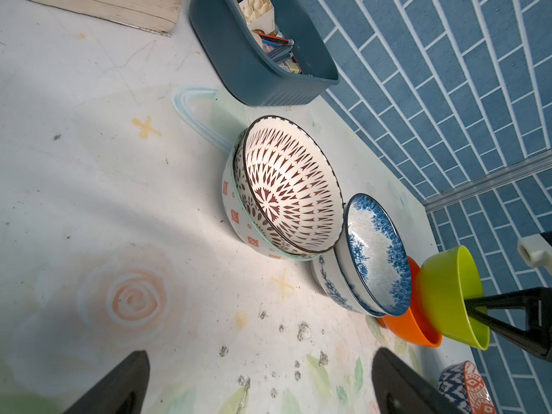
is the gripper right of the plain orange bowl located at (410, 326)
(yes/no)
no

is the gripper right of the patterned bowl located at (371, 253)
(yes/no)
no

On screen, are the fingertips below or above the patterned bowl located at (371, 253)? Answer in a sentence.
The fingertips appear below the patterned bowl located at (371, 253) in the image.

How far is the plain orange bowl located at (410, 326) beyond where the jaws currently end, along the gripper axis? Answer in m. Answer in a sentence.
For the fingertips to be even with the plain orange bowl located at (410, 326), the arm must advance 0.128 metres.

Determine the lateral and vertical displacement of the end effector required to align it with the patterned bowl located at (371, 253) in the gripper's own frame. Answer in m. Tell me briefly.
Shift 0.140 metres to the right and 0.077 metres down.

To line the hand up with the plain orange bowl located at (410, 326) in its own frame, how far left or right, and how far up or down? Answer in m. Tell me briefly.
Move 0.178 metres to the right and 0.139 metres down.

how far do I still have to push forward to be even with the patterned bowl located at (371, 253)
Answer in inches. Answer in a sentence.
Measured along the approach axis, the fingertips are short of the patterned bowl located at (371, 253) by 7.0 inches.

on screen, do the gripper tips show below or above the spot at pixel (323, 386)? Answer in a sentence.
The gripper tips appear above the spot at pixel (323, 386) in the image.

